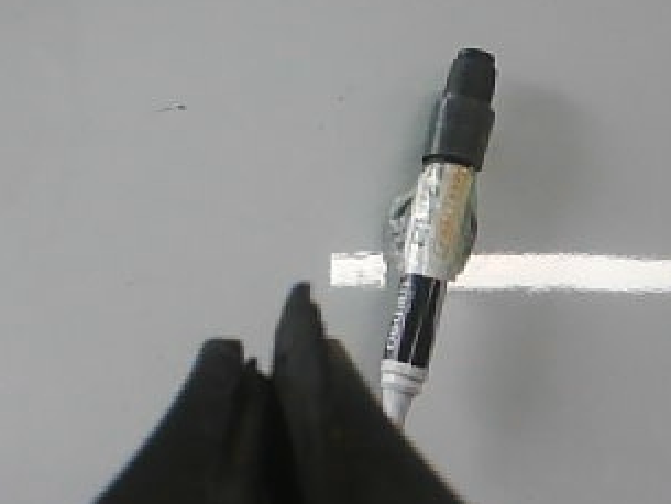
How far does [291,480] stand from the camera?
106mm

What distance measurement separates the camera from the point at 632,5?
0.388m

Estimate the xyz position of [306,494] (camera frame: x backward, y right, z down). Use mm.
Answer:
(-95, -3, 21)

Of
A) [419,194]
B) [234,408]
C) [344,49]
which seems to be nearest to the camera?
[234,408]

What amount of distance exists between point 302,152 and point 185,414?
27.3cm

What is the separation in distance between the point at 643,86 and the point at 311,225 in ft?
0.418

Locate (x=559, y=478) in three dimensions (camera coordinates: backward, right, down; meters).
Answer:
(-0.369, 0.074, 0.074)

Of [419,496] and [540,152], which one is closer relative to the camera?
[419,496]

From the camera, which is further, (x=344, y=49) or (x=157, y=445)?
(x=344, y=49)

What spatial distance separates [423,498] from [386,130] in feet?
0.971

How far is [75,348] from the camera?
0.362m

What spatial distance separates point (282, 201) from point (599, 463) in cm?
13.6

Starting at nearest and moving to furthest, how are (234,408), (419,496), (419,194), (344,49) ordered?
(419,496)
(234,408)
(419,194)
(344,49)

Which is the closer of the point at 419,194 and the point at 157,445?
the point at 157,445

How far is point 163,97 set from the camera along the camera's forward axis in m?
0.372

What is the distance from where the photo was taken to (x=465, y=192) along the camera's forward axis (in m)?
0.353

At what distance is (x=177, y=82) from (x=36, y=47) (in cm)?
5.1

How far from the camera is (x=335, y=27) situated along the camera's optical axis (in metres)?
0.379

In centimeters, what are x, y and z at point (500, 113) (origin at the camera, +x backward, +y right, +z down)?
(-38.0, 5.8, -4.9)

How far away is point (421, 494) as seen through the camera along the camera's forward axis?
0.291ft

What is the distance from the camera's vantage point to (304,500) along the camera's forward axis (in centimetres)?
9.5

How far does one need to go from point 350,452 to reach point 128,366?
27.8 cm

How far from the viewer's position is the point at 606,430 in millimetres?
371
